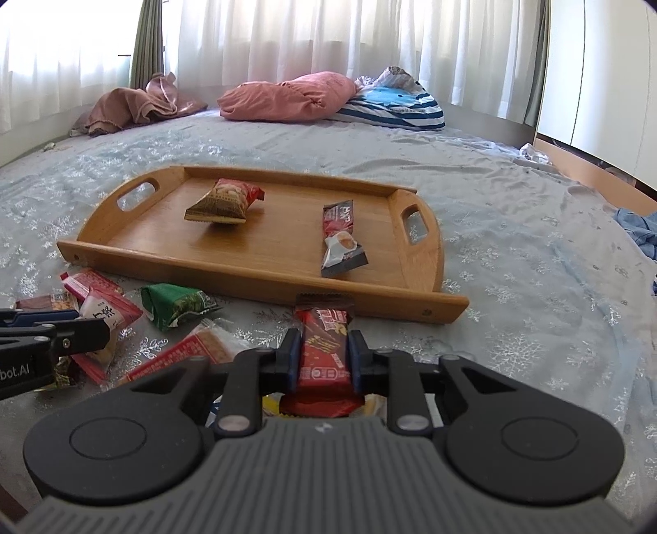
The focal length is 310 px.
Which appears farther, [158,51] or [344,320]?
[158,51]

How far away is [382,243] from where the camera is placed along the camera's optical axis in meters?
0.309

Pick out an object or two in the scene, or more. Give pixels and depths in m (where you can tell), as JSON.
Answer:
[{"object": "cake packet", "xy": [109, 318]}, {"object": "green packet", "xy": [178, 306], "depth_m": 0.177}, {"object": "peanut bag", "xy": [223, 203], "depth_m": 0.290}, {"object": "bar", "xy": [341, 242], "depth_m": 0.254}]

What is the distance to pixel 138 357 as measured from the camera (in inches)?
6.41

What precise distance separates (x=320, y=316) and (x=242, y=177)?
333 millimetres

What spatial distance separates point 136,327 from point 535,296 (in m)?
0.350

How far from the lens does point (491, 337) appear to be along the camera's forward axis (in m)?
0.206

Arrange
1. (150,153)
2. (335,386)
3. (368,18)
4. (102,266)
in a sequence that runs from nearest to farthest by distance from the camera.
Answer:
(335,386)
(102,266)
(150,153)
(368,18)

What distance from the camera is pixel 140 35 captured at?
114.0 centimetres

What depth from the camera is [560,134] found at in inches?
39.86

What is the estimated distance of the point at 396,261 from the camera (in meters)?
0.283

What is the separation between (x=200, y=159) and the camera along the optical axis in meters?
0.510

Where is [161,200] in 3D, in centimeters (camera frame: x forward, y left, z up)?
(35.6, 21.6, 8.1)

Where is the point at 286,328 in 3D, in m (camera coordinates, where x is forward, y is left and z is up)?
(0.207, 0.027, -0.045)

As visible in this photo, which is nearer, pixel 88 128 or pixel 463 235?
pixel 463 235

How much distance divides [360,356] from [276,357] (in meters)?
0.029

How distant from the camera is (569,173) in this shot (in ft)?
3.185
